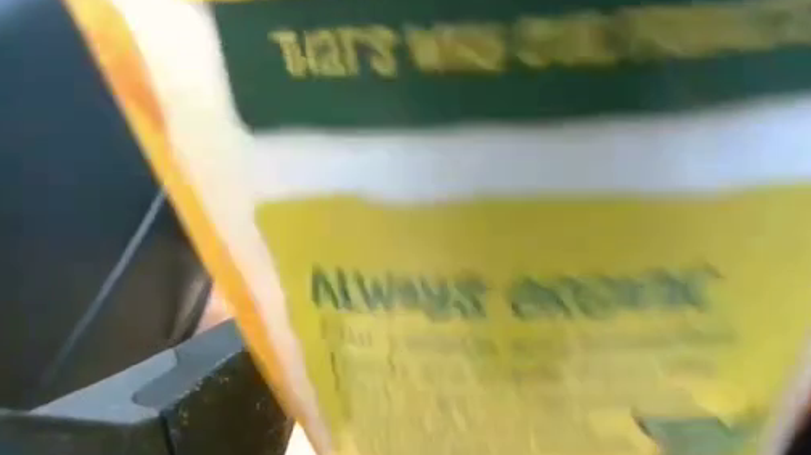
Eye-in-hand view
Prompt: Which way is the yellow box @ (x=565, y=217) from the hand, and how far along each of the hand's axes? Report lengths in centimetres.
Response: 0.1 cm to the right, 3.9 cm up and 5.2 cm back

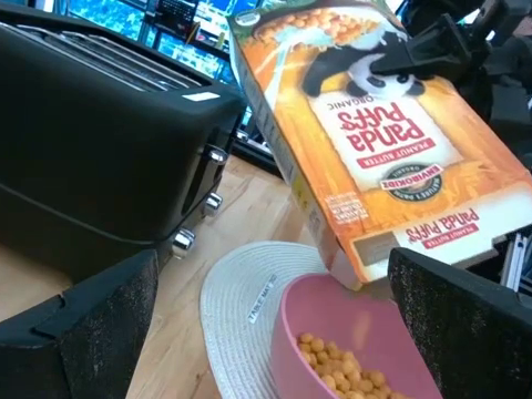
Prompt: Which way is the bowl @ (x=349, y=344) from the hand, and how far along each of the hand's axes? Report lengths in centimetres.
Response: 8.7 cm to the right, 17.5 cm down and 16.4 cm forward

